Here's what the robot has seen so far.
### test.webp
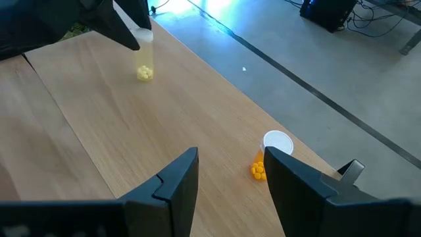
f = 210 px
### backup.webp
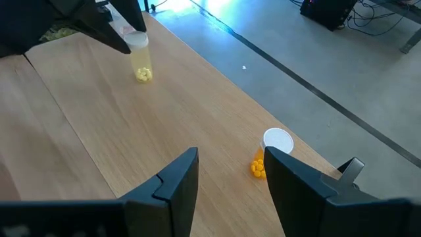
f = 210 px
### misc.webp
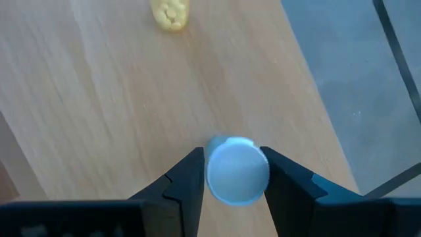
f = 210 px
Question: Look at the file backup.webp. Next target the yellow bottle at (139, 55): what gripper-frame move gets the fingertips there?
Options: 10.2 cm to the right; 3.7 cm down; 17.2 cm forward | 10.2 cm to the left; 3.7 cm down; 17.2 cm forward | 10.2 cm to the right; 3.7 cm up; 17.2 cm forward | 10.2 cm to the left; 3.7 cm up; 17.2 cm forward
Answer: 10.2 cm to the left; 3.7 cm up; 17.2 cm forward

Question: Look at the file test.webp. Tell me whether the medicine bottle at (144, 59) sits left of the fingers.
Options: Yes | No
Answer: Yes

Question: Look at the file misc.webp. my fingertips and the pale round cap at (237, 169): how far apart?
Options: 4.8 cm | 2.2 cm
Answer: 2.2 cm

